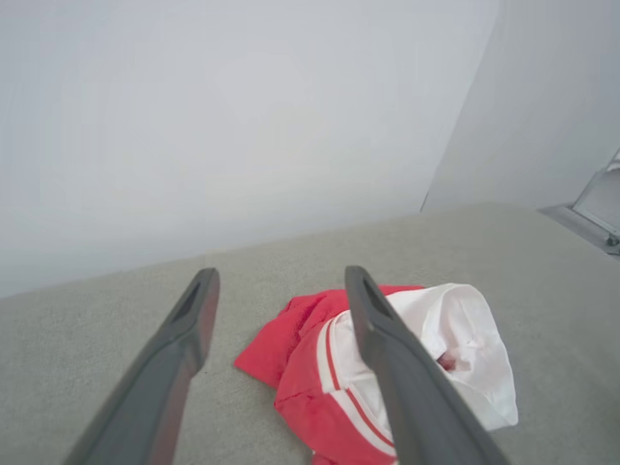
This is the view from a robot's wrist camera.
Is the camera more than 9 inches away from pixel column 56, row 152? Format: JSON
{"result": true}
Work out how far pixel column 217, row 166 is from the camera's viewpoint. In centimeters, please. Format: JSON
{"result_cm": 49.9}
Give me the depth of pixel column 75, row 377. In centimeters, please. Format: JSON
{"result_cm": 27.0}
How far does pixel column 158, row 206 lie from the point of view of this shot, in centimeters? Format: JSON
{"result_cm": 49.2}
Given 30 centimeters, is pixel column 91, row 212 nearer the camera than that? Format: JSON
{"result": false}
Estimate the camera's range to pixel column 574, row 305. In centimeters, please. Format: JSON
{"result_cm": 39.7}
